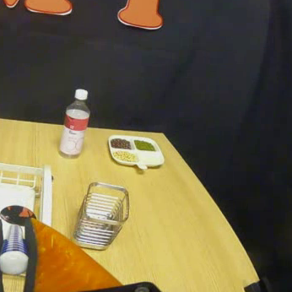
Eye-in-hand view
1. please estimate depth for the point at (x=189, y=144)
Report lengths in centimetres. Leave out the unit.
107.5
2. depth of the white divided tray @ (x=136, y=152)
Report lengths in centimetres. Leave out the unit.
75.0
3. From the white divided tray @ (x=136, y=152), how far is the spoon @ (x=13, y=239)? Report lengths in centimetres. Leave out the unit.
63.6
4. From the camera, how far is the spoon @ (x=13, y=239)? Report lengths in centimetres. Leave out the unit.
11.5
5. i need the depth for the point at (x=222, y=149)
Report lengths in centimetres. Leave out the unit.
108.3
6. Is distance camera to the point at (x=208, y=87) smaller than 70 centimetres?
no
